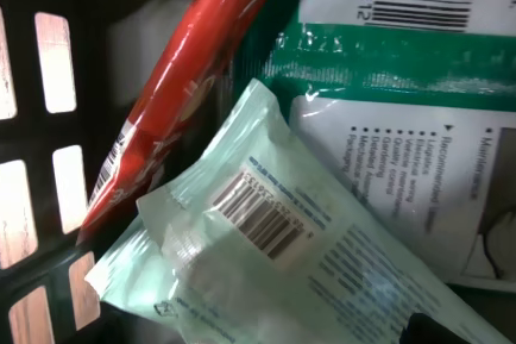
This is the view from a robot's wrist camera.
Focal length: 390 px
The distance separating the package at (256, 261) from the fingertips is 3.2 centimetres.
To bring the tool in line with the barcode at (417, 6), nudge it right.
The axial distance from the jaws to the barcode at (417, 6) is 4.9 centimetres.
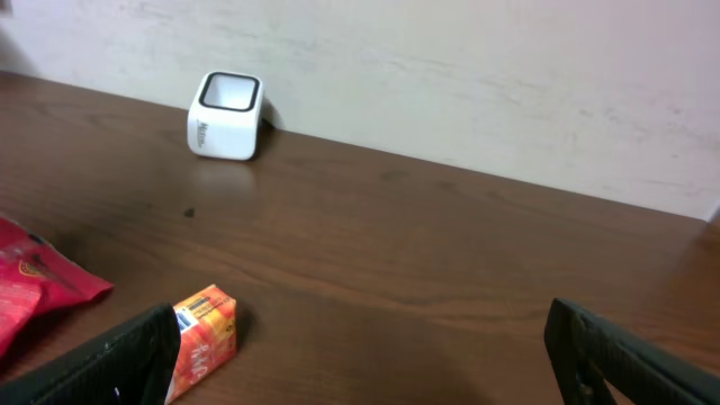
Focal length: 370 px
The distance separating the orange box at (206, 311) from the fingertips is 15.9 centimetres.
To bring the tool in line with the red packet at (46, 285), nudge it left.
The axial distance from the jaws to the red packet at (46, 285) is 12.1 centimetres.
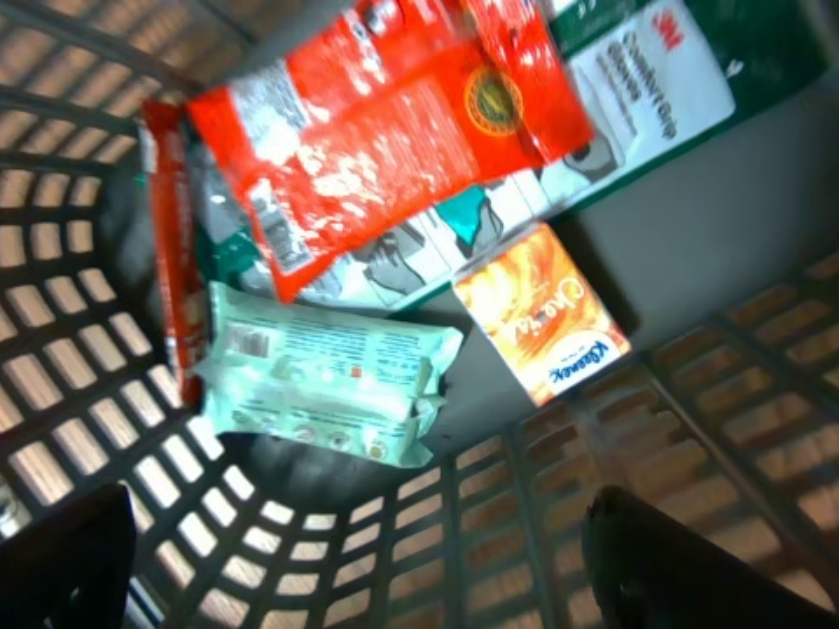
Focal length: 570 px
The distance separating the orange box at (533, 304) from the fingertips is 18.6 centimetres.
To bring the tool in line with the pale green packet at (320, 376), nudge it left.
The axial distance from the jaws to the pale green packet at (320, 376) is 17.5 centimetres.
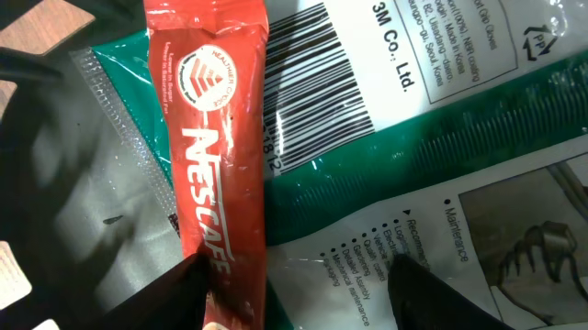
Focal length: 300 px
The distance separating the barcode at (315, 113) from the fingertips is 5.0 centimetres.
To bring the tool in line with the package at (207, 33), nudge it left.
The axial distance from the jaws to the package at (207, 33) is 0.9 centimetres.
